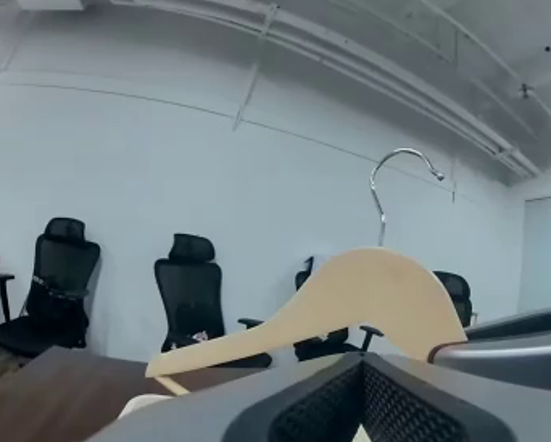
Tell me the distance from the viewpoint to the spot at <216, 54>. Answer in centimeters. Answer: 209.2cm
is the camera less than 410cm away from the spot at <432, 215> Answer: Yes
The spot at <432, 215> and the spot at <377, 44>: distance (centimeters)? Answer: 199.0cm
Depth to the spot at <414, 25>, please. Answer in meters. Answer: 1.968m
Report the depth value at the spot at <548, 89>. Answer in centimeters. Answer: 156.2cm
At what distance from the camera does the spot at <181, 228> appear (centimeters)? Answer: 191.5cm
